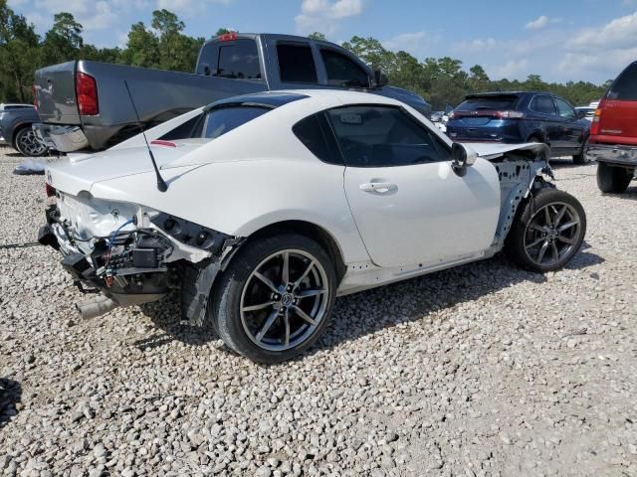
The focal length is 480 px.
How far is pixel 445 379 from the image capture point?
2879 mm

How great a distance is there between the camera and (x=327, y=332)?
3.37 meters

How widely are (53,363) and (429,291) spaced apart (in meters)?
2.80

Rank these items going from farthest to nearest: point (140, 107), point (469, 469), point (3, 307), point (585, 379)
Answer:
point (140, 107), point (3, 307), point (585, 379), point (469, 469)

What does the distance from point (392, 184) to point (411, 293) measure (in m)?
1.16

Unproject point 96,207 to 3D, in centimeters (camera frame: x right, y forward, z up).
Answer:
(-125, 272, 18)

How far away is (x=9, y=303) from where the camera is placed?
3.67m

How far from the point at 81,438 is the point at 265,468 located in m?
0.91

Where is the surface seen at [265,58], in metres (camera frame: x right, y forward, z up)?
(-0.73, 6.65, 2.48)

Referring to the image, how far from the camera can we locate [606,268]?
15.2 feet

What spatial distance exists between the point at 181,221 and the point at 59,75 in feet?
15.2

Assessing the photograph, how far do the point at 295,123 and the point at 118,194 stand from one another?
3.75 ft

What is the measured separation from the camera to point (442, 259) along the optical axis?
3738 mm

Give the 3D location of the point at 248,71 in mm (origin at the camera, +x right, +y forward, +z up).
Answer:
(-1003, 6922, 2397)

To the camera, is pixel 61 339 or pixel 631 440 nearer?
pixel 631 440

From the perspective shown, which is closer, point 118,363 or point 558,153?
point 118,363

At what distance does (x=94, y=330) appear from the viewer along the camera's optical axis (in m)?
3.33

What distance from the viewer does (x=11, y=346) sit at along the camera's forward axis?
309 cm

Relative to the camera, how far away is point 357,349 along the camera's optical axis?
318 centimetres

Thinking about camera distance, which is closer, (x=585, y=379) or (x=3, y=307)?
(x=585, y=379)

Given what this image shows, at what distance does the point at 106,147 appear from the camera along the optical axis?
19.4 feet

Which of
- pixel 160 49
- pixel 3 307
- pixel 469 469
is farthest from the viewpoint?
pixel 160 49

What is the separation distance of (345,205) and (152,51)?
4083 centimetres
